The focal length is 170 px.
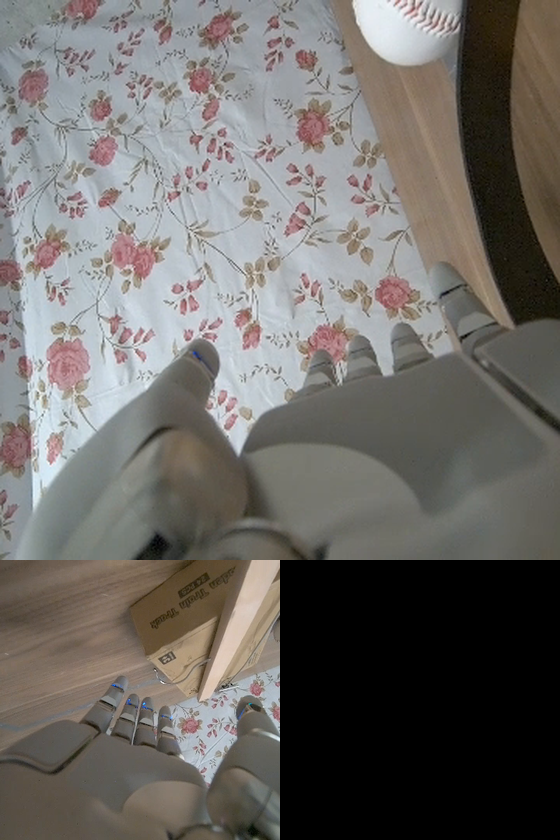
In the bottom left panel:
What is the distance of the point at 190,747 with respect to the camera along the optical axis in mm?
611

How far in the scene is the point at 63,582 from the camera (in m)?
0.163

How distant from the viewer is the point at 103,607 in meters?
0.195

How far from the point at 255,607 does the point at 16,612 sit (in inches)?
8.50

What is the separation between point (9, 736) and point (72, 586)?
38.6 centimetres

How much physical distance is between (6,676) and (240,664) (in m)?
0.356

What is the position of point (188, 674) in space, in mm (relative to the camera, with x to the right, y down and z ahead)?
(70, -33, 242)

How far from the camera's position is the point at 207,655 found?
0.221 m

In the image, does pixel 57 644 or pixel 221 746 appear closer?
pixel 57 644

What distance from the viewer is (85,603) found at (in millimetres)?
185

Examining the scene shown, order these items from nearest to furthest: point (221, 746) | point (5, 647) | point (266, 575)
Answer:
1. point (266, 575)
2. point (5, 647)
3. point (221, 746)

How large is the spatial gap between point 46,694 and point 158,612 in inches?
9.16

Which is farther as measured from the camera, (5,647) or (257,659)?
(257,659)

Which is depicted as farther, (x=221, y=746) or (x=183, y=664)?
(x=221, y=746)

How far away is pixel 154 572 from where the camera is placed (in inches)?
6.90

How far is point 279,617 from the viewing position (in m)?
0.317

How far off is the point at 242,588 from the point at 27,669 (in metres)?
0.258

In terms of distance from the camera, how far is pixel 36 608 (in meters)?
0.177

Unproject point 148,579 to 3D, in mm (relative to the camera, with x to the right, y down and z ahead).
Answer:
(9, -113, 181)

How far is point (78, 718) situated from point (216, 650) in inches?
14.57

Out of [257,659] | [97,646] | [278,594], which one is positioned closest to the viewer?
[278,594]

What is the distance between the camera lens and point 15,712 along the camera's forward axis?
337 mm

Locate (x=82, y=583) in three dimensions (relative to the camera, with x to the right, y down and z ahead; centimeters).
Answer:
(-5.2, -9.8, 16.8)
